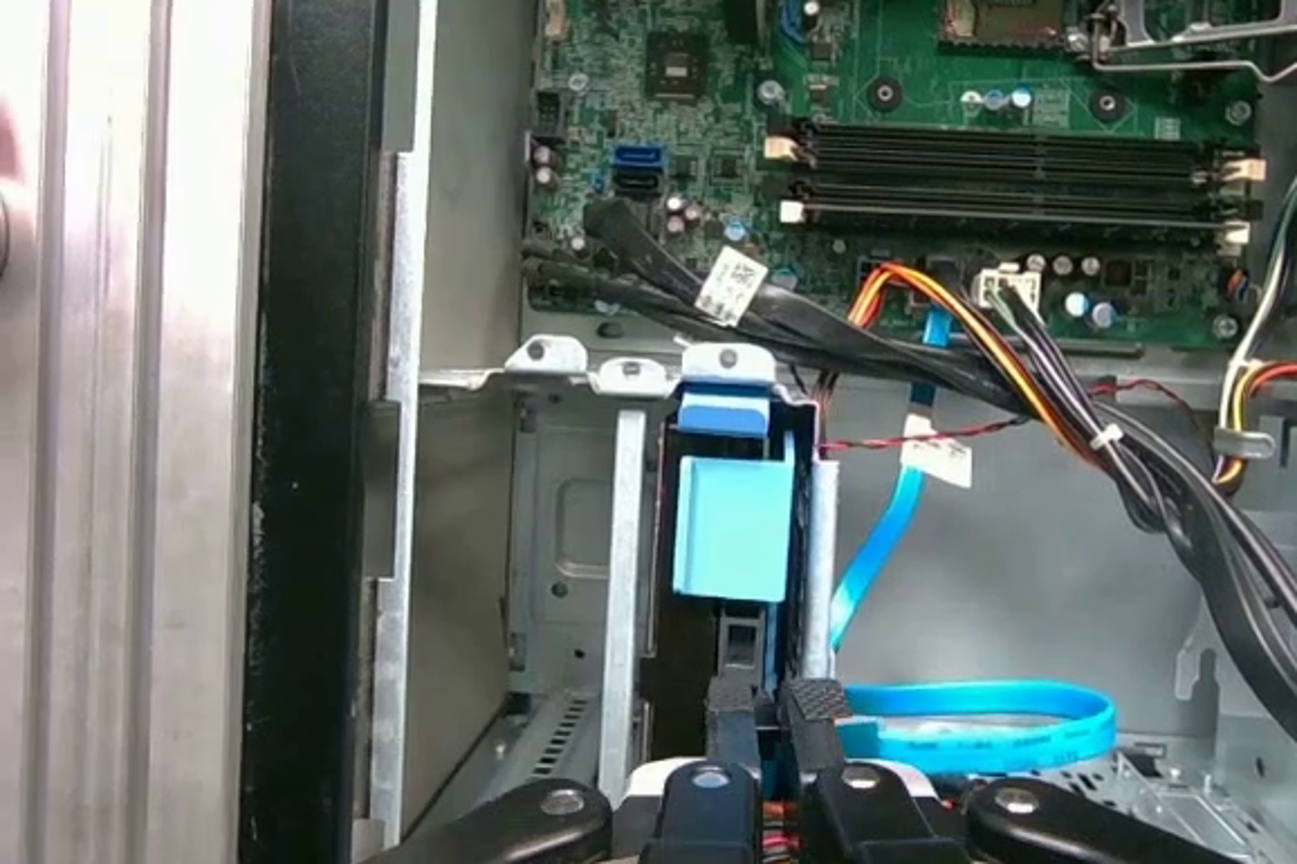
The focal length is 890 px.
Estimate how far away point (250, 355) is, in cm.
33.6
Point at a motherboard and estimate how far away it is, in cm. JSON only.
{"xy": [815, 34], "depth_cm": 30.3}
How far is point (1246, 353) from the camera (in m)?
0.285
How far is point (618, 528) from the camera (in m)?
0.171
